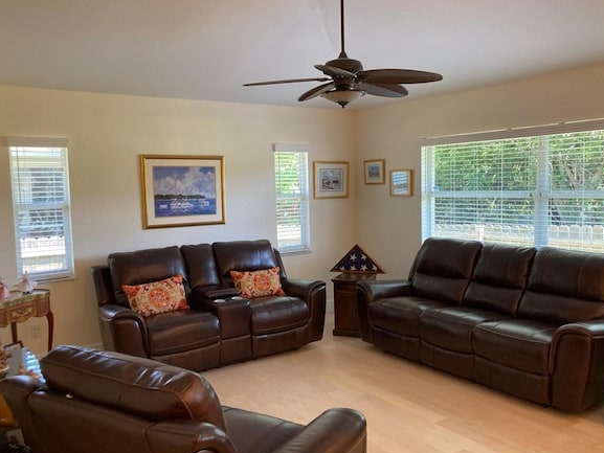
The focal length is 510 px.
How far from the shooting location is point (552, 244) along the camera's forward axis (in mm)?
4408

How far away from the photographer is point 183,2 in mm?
2804

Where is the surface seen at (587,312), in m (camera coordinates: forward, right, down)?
(3.49, 1.97, 0.59)

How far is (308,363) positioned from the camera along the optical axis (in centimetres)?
433

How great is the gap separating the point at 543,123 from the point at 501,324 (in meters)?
1.85

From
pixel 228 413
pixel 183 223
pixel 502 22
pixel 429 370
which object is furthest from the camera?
pixel 183 223

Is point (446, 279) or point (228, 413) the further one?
point (446, 279)

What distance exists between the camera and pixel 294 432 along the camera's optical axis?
216cm

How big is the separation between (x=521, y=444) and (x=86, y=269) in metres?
3.73

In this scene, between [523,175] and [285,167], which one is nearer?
[523,175]

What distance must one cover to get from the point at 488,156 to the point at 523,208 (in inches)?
24.2

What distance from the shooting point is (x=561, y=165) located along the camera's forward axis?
14.1ft

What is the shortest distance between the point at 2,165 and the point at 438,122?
159 inches

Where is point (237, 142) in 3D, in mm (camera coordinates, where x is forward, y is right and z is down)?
(5377, -688, -886)

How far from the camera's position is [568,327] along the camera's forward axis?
125 inches

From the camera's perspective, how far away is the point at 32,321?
4349 millimetres

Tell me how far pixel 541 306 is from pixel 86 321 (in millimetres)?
3851

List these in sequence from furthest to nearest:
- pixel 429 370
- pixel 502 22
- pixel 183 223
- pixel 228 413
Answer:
pixel 183 223, pixel 429 370, pixel 502 22, pixel 228 413

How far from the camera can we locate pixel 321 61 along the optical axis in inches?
154

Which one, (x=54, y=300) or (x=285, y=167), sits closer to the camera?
(x=54, y=300)

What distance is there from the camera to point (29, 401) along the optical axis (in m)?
1.75

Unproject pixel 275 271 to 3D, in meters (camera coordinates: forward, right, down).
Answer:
(4.95, -0.26, 0.44)

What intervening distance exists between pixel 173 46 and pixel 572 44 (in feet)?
8.83
